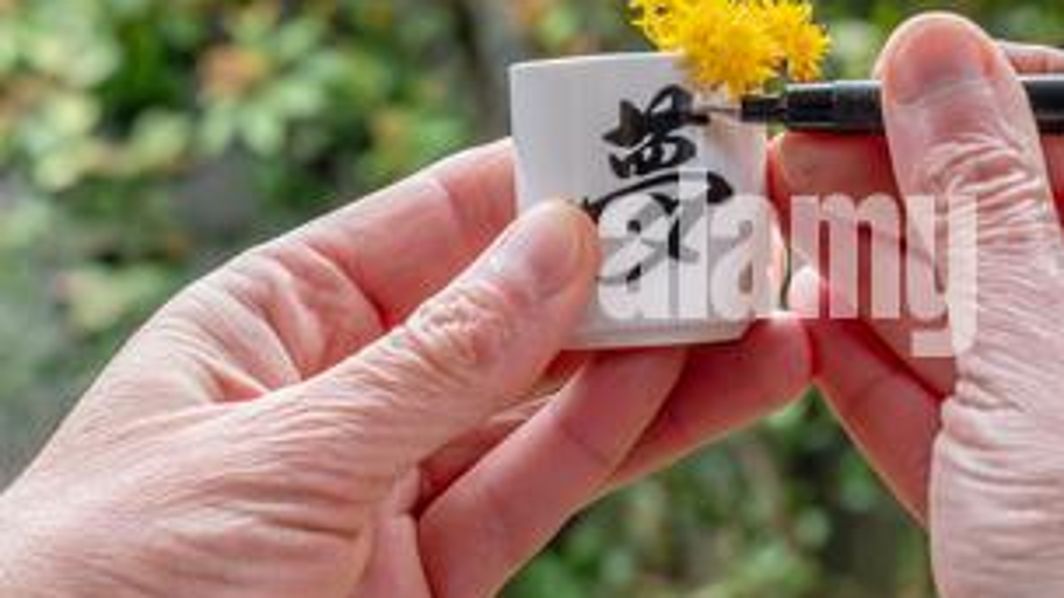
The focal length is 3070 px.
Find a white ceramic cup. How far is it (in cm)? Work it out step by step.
Pixel: (649, 194)
Edge pixels: (561, 61), (736, 337)
Size in pixels = sqrt((736 - 561)^2 + (337 - 61)^2) = 327 px
Real size: about 5.5 cm
Depth = focal length * real size / size in pixels = 3070 * 5.5 / 327 = 51.6 cm
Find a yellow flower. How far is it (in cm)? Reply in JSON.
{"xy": [715, 15], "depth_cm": 51.0}
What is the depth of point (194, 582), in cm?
49.1
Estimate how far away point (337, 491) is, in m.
0.499
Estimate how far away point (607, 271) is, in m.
0.512
